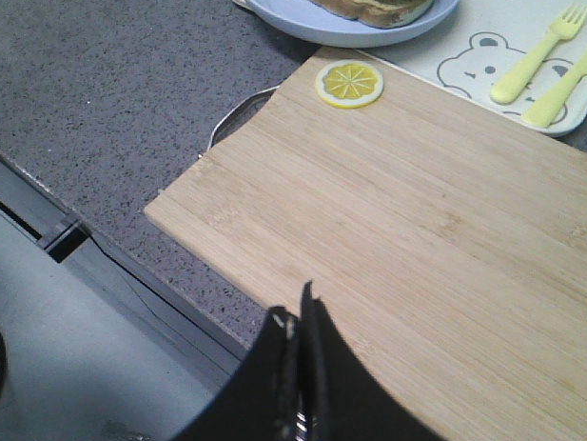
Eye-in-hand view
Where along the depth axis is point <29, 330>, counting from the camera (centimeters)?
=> Approximately 120.9 cm.
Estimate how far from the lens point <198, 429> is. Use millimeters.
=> Approximately 66 mm.
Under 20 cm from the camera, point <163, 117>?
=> No.
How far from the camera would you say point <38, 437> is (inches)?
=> Approximately 42.1 in.
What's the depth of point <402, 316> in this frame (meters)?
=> Approximately 0.295 m.
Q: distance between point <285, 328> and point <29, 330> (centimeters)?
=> Approximately 132.4 cm.
